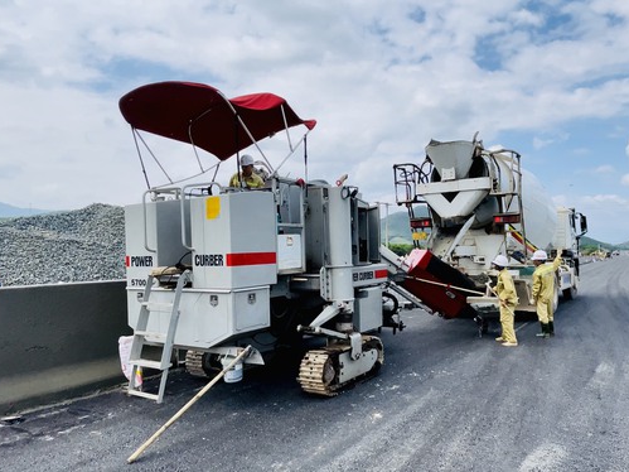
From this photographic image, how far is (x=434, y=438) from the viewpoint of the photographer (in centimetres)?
448

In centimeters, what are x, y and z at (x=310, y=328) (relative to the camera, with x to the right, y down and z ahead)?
(-4, 103, 584)

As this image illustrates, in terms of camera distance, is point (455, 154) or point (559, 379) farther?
point (455, 154)

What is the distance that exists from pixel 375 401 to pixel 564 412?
6.15ft

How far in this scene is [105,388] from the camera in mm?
6102

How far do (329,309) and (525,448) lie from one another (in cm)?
252

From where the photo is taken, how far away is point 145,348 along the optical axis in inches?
256

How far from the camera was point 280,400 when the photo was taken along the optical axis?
5.68 m

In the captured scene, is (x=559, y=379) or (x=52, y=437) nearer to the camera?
(x=52, y=437)

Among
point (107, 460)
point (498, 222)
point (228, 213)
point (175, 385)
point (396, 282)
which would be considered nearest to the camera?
point (107, 460)

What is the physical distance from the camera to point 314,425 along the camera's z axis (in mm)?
4866

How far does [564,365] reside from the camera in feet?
23.0

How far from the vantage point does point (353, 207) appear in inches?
259

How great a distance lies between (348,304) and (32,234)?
1186 centimetres

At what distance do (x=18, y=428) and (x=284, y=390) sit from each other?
8.65 feet

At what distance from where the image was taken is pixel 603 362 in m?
7.10

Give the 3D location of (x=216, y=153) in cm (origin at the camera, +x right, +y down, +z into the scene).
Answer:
(-134, -113, 721)

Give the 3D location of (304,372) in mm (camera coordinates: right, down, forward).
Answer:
(-107, 1471, 5651)

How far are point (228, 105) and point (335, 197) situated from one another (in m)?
1.61

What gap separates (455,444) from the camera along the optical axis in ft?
14.2

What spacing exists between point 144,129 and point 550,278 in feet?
23.6

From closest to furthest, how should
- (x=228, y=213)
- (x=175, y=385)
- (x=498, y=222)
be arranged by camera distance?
(x=228, y=213) → (x=175, y=385) → (x=498, y=222)

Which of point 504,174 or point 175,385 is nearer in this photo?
point 175,385
